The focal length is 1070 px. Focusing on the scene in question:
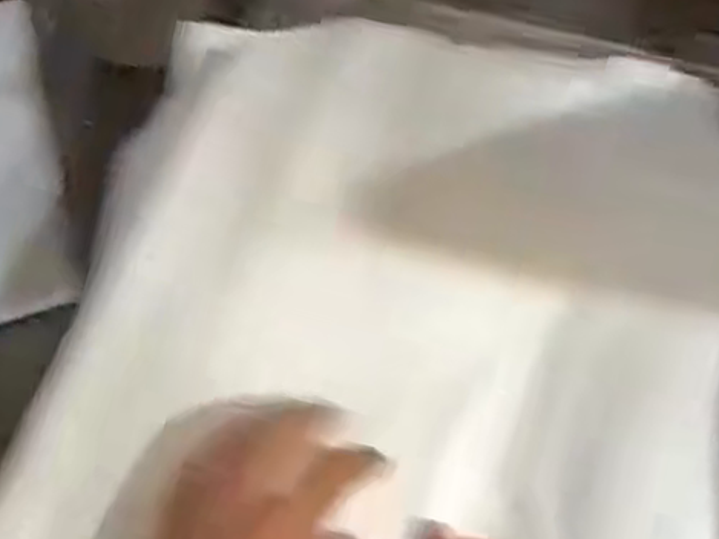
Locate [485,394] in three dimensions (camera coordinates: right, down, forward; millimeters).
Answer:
(66, 67, 578)

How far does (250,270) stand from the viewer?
594 millimetres

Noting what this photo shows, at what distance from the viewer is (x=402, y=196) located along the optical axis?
615 millimetres

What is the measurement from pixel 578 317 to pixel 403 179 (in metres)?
0.124

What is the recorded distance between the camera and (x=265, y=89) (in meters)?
0.615

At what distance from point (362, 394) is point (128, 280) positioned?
5.57 inches

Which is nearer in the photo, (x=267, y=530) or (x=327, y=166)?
(x=267, y=530)

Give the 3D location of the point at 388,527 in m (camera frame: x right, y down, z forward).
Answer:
(0.015, 0.132, 0.542)

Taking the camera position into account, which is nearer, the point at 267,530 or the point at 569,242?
the point at 267,530

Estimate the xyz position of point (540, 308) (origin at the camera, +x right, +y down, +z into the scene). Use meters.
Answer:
(0.097, 0.022, 0.594)

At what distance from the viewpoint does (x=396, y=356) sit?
0.588 m

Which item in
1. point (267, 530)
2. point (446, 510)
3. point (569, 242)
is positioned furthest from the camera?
point (569, 242)

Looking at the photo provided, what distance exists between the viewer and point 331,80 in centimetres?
62.1

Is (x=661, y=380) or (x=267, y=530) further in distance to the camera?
(x=661, y=380)

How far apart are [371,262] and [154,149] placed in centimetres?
14.6

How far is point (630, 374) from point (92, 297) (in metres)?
0.288

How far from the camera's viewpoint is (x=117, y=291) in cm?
56.9

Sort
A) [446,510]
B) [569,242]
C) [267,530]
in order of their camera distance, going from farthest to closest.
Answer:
[569,242] > [446,510] > [267,530]

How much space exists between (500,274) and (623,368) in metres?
0.082

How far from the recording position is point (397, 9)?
0.936 metres

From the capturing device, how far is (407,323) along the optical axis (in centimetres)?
59.5

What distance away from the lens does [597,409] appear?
1.861ft

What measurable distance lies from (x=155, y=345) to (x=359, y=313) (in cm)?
11.5
